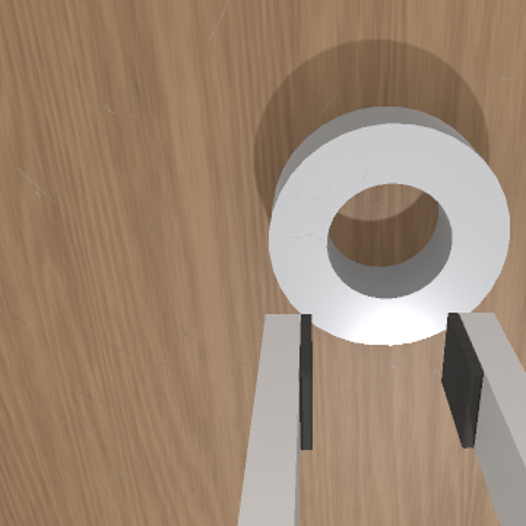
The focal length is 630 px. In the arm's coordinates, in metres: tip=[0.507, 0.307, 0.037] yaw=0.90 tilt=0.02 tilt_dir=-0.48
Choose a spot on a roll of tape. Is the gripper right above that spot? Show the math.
Roll of tape: pixel (415, 281)
Going straight down, the gripper lands at: (348, 178)
Gap right in the image ~ 0.018 m
Gap up in the image ~ -0.024 m
Image right, in the arm's axes = (cos(yaw), sin(yaw)) = (cos(0.90), sin(0.90)) = (0.622, 0.783)
Image up, in the arm's axes = (-sin(yaw), cos(yaw)) = (-0.783, 0.622)
Move = gap right * image right + gap up * image up = 0.018 * (0.622, 0.783) + (-0.024) * (-0.783, 0.622) = (0.030, -0.001) m
Target = tip + move = (0.507, 0.307) + (0.030, -0.001) = (0.537, 0.306) m
Length of the move = sqrt(0.030**2 + (-0.001)**2) = 0.030 m
Lined up (within 0.02 m)? 0.030 >= 0.02, so no
